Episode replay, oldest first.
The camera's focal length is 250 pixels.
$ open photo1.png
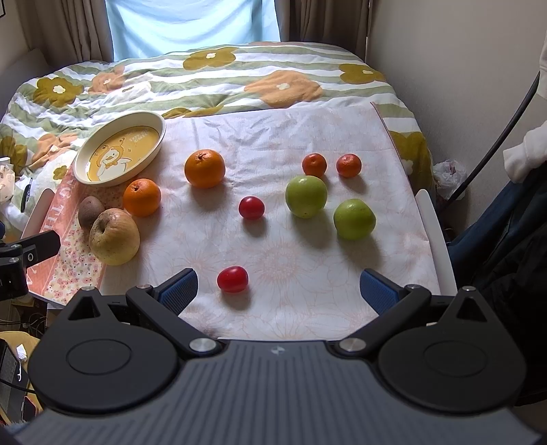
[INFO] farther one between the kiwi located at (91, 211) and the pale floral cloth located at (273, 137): the pale floral cloth
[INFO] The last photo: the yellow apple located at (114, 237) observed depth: 255 millimeters
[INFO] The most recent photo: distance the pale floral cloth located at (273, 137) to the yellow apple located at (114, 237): 303 millimeters
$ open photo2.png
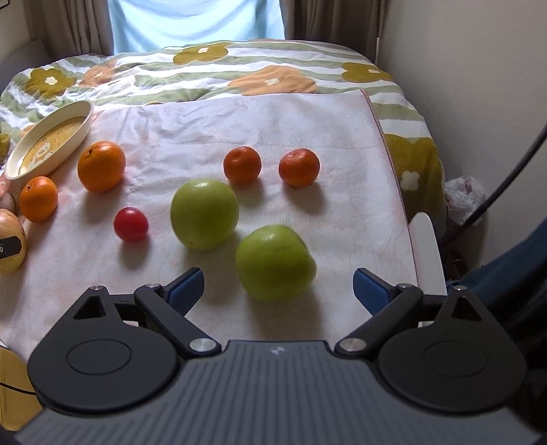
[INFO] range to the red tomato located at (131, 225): 191 millimeters
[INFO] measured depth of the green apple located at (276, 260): 151 millimeters
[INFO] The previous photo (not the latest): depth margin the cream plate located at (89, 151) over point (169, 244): 92 millimeters
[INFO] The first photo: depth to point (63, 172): 633 millimeters
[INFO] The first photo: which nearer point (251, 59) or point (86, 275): point (86, 275)
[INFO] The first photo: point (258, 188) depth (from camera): 368 millimeters
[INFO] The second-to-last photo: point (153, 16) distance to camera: 1125 millimeters
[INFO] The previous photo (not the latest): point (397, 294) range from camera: 91 millimeters
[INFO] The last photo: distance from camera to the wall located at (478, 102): 525 millimeters
